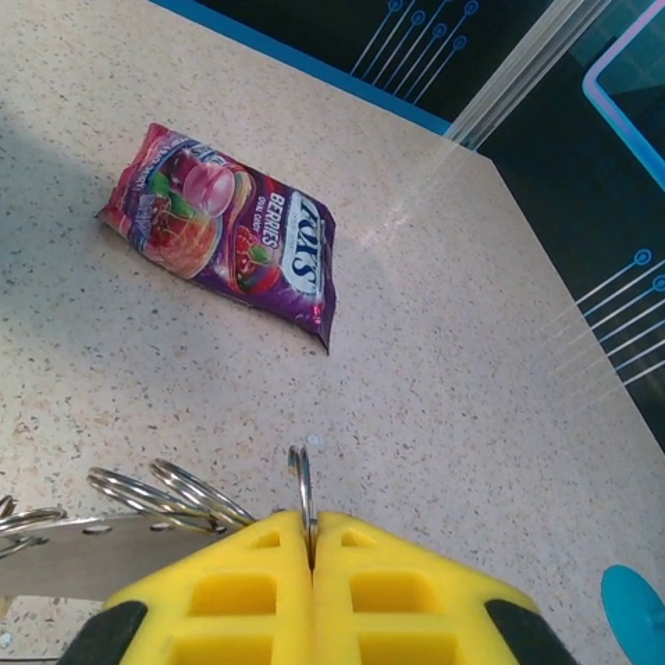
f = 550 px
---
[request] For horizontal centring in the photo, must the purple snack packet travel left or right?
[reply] right
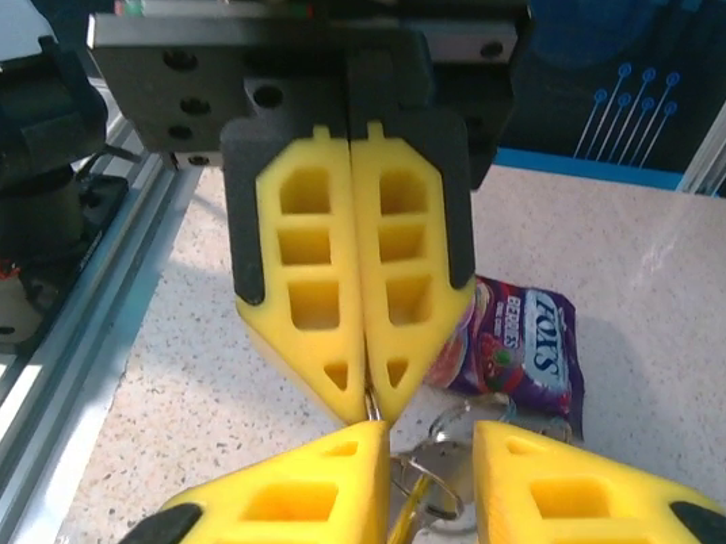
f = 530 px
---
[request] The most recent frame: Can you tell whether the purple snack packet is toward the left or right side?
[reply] right
